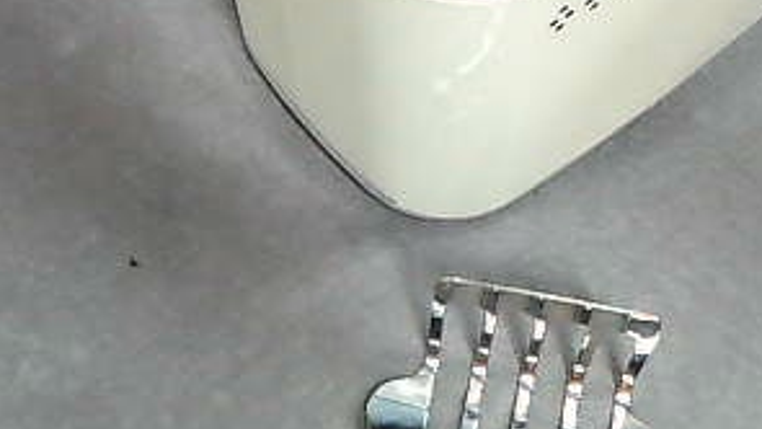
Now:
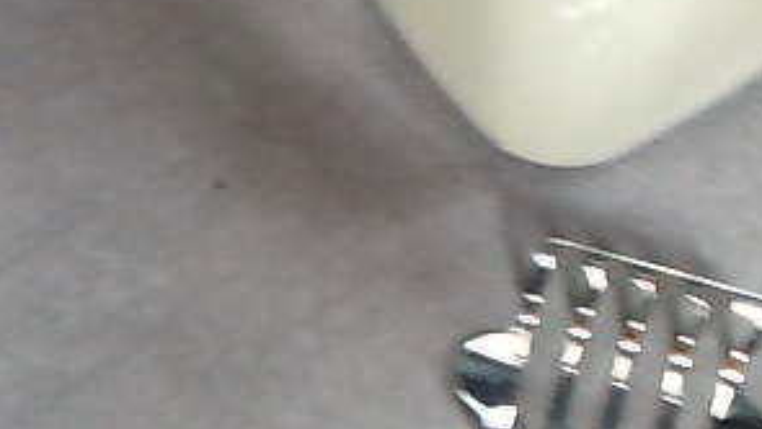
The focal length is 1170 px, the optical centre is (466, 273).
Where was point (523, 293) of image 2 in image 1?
[424, 339]
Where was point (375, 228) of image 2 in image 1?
[285, 292]
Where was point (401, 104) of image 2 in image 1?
[302, 178]
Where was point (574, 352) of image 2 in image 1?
[476, 390]
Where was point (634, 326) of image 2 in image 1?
[530, 361]
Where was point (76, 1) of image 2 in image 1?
out of view
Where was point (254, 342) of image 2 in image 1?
[175, 406]
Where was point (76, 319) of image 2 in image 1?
[1, 398]
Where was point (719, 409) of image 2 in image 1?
out of view
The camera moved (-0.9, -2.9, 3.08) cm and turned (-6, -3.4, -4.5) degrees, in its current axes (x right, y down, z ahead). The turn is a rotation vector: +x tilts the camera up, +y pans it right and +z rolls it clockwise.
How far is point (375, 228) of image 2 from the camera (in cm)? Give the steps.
Match in image 1: (285, 292)
Lens distortion: small
With the camera's turn undone = (285, 292) rotated by (6, 3.4, 4.5) degrees = (359, 158)
Parallax in y = 158 - 228 = -70 px
Pixels from centre = 158 - 273 = -115 px
Depth = (focal length * move down - pixels from centre * move ahead) / parallax = (1170 * (-2.9) - (-115) * 3.08) / (-70) = (-3393 - (-354.2)) / (-70) = -3038.8 / (-70) = 43.4 cm
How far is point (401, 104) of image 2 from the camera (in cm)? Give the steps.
Match in image 1: (302, 178)
Lens distortion: small
With the camera's turn undone = (302, 178) rotated by (6, 3.4, 4.5) degrees = (383, 44)
Parallax in y = 44 - 104 = -60 px
Pixels from centre = 44 - 273 = -229 px
Depth = (focal length * move down - pixels from centre * move ahead) / parallax = (1170 * (-2.9) - (-229) * 3.08) / (-60) = (-3393 - (-705.32)) / (-60) = -2687.68 / (-60) = 44.8 cm
